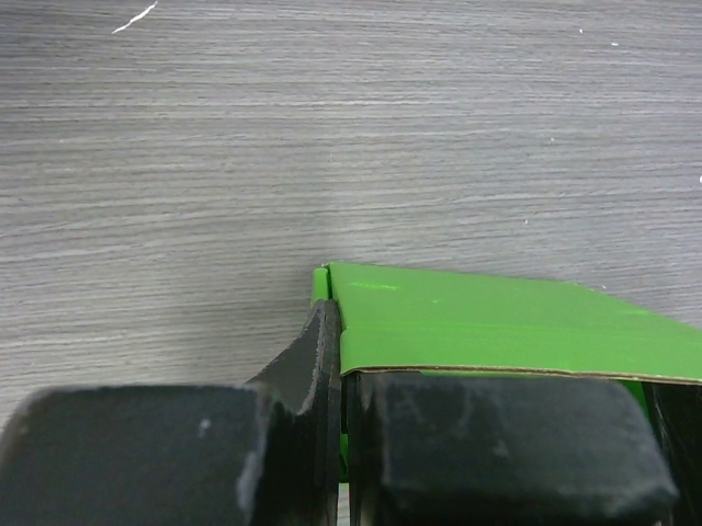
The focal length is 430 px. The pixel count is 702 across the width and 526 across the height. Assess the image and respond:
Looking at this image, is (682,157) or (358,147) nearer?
(358,147)

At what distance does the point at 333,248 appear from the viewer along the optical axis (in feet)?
0.658

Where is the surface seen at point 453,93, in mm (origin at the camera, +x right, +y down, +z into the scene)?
(53, -89, 222)

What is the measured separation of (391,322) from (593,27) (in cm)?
23.8

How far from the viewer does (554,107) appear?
231 mm

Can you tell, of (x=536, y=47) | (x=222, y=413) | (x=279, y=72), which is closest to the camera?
(x=222, y=413)

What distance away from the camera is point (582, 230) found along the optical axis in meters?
0.223

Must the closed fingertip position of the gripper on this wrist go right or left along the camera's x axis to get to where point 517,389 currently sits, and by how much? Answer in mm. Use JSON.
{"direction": "right", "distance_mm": 16}

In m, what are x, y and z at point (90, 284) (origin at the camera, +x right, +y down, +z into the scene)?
(-0.111, 0.008, 0.181)

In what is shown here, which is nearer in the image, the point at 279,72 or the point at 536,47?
the point at 279,72

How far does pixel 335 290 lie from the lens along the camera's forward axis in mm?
156

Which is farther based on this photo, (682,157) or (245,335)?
(682,157)

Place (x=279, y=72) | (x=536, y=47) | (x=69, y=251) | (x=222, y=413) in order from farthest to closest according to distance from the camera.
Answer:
(x=536, y=47), (x=279, y=72), (x=69, y=251), (x=222, y=413)

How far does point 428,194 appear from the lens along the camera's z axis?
0.212 metres

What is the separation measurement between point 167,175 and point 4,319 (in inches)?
3.46

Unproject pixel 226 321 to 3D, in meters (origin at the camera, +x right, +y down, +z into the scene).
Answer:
(-0.055, 0.025, 0.188)

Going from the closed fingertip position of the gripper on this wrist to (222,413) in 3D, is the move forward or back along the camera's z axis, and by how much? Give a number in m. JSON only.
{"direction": "back", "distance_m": 0.117}

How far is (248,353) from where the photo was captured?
188mm

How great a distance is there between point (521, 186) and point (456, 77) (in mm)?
66

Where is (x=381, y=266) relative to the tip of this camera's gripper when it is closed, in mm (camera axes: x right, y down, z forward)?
(16, -18, 46)

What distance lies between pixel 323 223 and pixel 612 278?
0.501 feet

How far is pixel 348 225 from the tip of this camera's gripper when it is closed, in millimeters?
65

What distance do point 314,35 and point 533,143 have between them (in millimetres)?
126

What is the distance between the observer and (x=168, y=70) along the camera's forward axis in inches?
7.86

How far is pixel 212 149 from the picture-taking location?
19.8 centimetres

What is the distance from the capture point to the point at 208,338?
18.6cm
